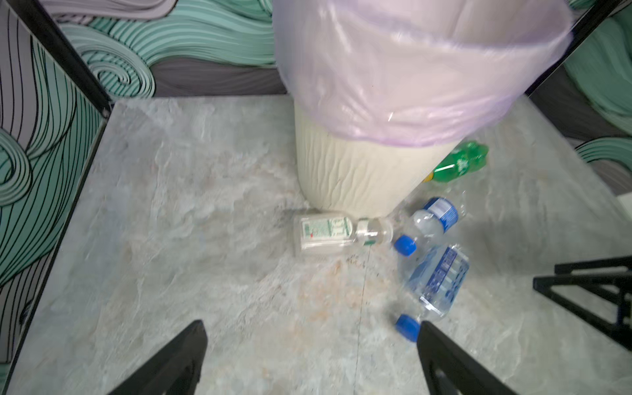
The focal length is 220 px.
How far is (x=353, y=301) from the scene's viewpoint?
0.351m

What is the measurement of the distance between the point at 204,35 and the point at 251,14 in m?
0.108

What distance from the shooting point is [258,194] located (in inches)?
16.84

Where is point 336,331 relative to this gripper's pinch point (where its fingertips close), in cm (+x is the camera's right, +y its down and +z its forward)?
(3.8, 12.7, 23.4)

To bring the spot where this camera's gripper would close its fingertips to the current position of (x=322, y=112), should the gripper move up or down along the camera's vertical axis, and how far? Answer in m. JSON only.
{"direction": "up", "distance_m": 0.135}

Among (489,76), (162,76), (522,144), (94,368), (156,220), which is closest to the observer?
(489,76)

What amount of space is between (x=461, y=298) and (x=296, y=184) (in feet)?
1.122

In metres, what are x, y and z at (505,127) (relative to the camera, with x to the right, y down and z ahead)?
(0.511, -0.188, 0.585)

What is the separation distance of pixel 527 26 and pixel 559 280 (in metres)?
0.250

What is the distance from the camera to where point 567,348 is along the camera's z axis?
344 mm

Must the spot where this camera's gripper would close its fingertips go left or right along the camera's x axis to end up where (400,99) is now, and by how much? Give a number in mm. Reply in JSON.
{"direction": "right", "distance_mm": 72}

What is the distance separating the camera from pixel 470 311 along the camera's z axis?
359 mm

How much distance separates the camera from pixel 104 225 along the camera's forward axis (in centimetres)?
37.4

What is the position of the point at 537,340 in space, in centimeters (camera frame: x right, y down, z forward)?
(35.4, 20.0, 34.6)

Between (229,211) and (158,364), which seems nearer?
(158,364)

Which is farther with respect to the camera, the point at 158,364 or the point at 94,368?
the point at 94,368

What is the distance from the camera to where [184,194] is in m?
0.413

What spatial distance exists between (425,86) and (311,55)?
9.6 cm

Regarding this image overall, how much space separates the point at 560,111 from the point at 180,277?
3.366 feet

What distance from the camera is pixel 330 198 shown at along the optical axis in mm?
354

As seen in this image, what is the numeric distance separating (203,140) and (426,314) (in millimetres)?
520

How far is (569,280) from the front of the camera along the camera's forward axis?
23.2 centimetres

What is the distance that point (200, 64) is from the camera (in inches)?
20.09

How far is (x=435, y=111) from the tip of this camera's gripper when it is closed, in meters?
0.177

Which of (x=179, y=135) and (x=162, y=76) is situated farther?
(x=162, y=76)

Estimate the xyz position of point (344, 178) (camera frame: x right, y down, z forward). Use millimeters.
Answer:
(44, -31, 295)

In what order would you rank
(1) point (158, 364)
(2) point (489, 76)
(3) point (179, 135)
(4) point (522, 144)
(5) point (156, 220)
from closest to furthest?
(1) point (158, 364)
(2) point (489, 76)
(5) point (156, 220)
(3) point (179, 135)
(4) point (522, 144)
